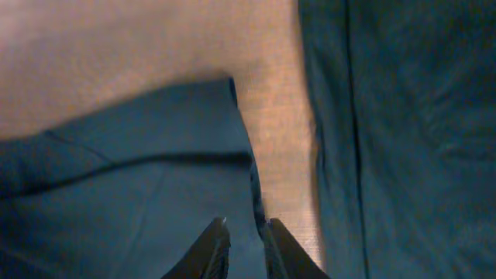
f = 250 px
How far forward until the jaws are level with the black cloth at (400,54) (inches)?
4.2 in
Determine the left-right offset of the black cloth at (400,54) from the fingertips. Measure in inches.
4.1 in right
